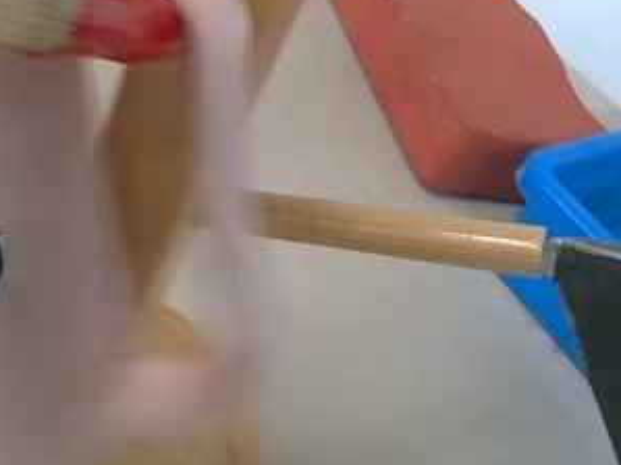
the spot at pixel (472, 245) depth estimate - 6 inches
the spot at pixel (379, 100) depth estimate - 18 inches
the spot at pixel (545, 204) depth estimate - 14 inches
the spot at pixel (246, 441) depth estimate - 11 inches
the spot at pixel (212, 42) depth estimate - 4 inches
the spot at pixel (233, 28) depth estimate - 4 inches
